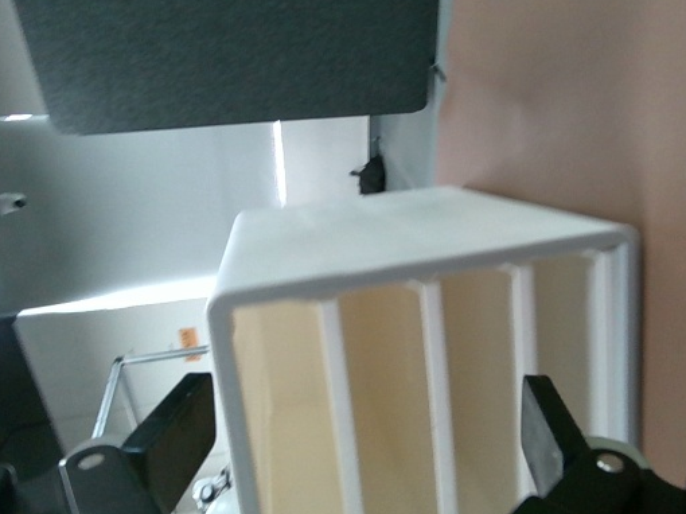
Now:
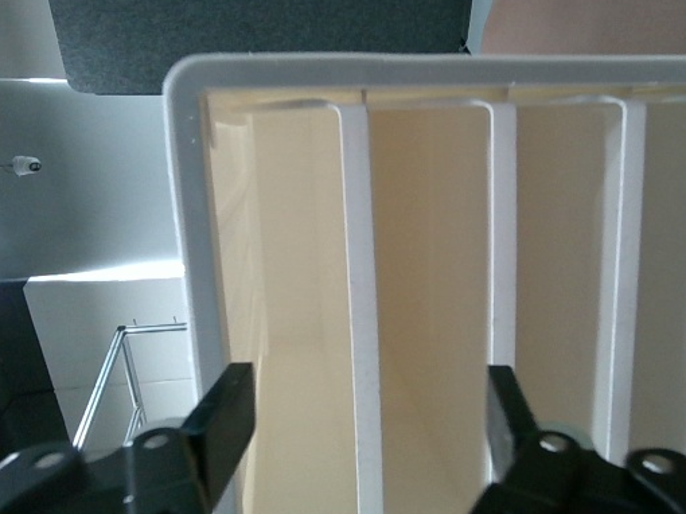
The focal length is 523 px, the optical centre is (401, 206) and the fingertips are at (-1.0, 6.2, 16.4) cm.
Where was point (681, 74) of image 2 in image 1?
[553, 249]
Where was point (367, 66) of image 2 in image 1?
[334, 280]
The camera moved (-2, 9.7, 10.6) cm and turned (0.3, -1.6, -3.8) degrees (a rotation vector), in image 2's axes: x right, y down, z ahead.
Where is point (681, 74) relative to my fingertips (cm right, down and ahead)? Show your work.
In image 1: (553, 249)
Lens distortion: small
Corrected for the turn = (553, 249) rotated by (-0.3, 1.6, 3.8) degrees = (566, 263)
Disparity in y = 263 - 74 = 189 px
Pixels from centre = 263 - 206 = 57 px
Depth = (focal length * move down - pixels from centre * move ahead) / disparity = (523 * 9.7 - 57 * 10.6) / 189 = (5073.1 - 604.2) / 189 = 4468.9 / 189 = 23.6 cm
Right of the camera = (x - centre x) * depth / focal length = (681 - 401) * 23.6 / 523 = 12.6 cm
Down from the camera = (y - centre y) * depth / focal length = (74 - 206) * 23.6 / 523 = -6.0 cm
Offset = (right, down, depth) - fingertips = (12.6, -6.0, 23.6) - (-1.0, 6.2, 16.4) = (13.6, -12.2, 7.2) cm
Would closing now pinch that exact spot? no
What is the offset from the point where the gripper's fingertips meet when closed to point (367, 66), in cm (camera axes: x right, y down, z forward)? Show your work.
In image 1: (334, 280)
Lens distortion: small
Corrected for the turn = (334, 280) rotated by (-0.3, 1.6, 3.8) degrees = (344, 278)
Disparity in y = 278 - 66 = 212 px
Pixels from centre = 278 - 206 = 72 px
Depth = (focal length * move down - pixels from centre * move ahead) / disparity = (523 * 9.7 - 72 * 10.6) / 212 = (5073.1 - 763.2) / 212 = 4309.9 / 212 = 20.3 cm
Right of the camera = (x - centre x) * depth / focal length = (367 - 401) * 20.3 / 523 = -1.3 cm
Down from the camera = (y - centre y) * depth / focal length = (66 - 206) * 20.3 / 523 = -5.4 cm
Offset = (right, down, depth) - fingertips = (-1.3, -5.4, 20.3) - (-1.0, 6.2, 16.4) = (-0.3, -11.6, 3.9) cm
Would closing now pinch that exact spot? no
